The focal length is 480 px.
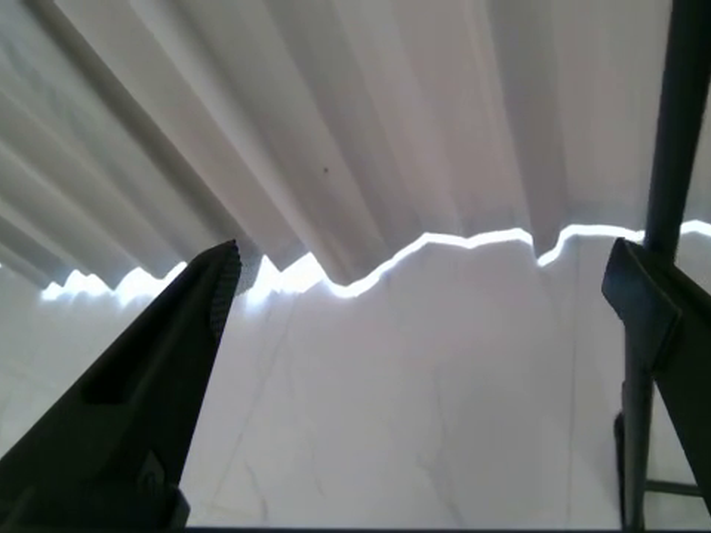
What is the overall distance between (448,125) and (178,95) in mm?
572

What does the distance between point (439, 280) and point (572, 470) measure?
0.565 meters

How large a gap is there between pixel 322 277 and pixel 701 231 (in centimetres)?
99.4

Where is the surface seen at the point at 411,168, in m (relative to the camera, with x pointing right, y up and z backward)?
(0.141, 0.246, -1.204)

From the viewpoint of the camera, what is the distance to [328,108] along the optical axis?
1045mm

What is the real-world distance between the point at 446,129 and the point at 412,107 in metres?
0.096

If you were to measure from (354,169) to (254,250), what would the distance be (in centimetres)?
40.5

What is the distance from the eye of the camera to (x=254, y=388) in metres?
1.305

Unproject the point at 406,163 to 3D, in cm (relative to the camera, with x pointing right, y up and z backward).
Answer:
(12.9, 25.5, -119.5)

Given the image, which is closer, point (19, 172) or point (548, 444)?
point (548, 444)

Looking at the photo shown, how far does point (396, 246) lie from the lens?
140.2 centimetres

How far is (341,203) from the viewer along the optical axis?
49.59 inches

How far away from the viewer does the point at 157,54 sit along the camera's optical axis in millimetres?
926

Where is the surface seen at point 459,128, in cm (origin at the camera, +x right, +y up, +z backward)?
(23.7, 31.2, -107.6)

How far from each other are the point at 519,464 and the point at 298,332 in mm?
677

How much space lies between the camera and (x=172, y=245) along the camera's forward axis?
1.299 metres

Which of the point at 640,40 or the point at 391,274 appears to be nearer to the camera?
the point at 640,40

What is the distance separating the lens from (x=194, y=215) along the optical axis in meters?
1.250

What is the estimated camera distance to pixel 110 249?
152.0 cm

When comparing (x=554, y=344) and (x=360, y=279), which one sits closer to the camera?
(x=554, y=344)

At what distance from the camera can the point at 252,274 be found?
1.479m
